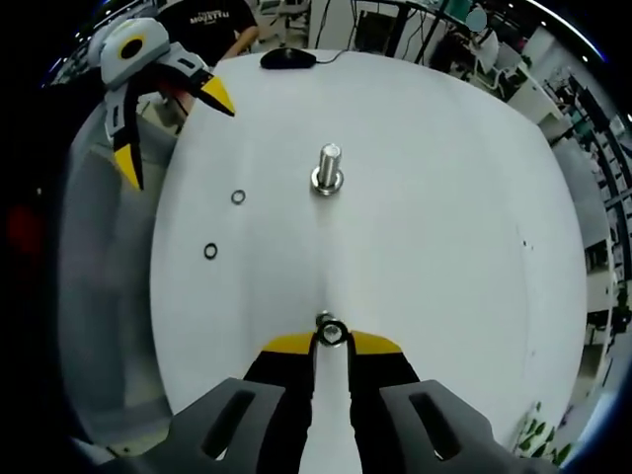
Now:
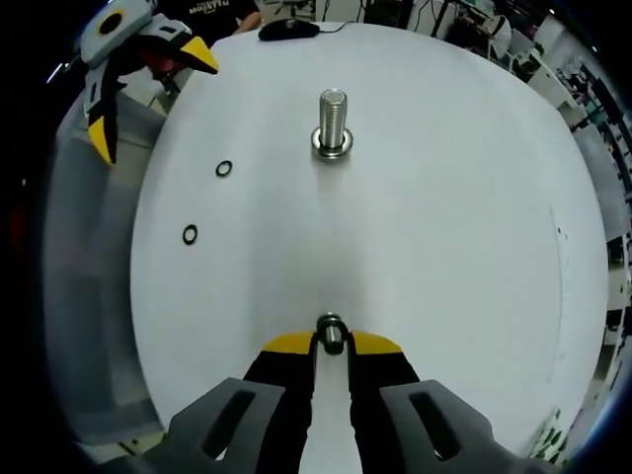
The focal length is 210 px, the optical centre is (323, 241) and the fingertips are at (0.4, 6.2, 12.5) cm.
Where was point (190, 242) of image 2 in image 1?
[211, 258]
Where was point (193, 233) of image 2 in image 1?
[213, 250]
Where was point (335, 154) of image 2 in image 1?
[329, 191]
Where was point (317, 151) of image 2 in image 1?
[315, 188]
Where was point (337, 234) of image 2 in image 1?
[330, 253]
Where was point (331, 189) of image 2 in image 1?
[326, 216]
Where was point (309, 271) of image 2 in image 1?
[308, 281]
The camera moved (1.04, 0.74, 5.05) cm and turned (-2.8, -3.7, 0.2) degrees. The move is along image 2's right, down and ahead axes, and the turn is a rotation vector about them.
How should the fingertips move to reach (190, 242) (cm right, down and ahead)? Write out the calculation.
Match in image 1: (211, 258)
Lens distortion: too large to triangulate
Estimated depth ≈ 16.1 cm
Right of the camera ≈ -11.8 cm
Down from the camera ≈ 0.1 cm
From the fingertips = (right, down, depth) - fingertips = (-11.8, 0.1, 16.1) - (0.4, 6.2, 12.5) = (-12.2, -6.1, 3.6) cm
Between the fingers? no
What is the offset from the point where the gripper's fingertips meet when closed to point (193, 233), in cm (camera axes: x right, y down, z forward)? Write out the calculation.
Match in image 1: (213, 250)
Lens distortion: too large to triangulate
Estimated depth ≈ 16.2 cm
Right of the camera ≈ -11.7 cm
Down from the camera ≈ -0.7 cm
From the fingertips = (right, down, depth) - fingertips = (-11.7, -0.7, 16.2) - (0.4, 6.2, 12.5) = (-12.1, -6.9, 3.7) cm
Between the fingers? no
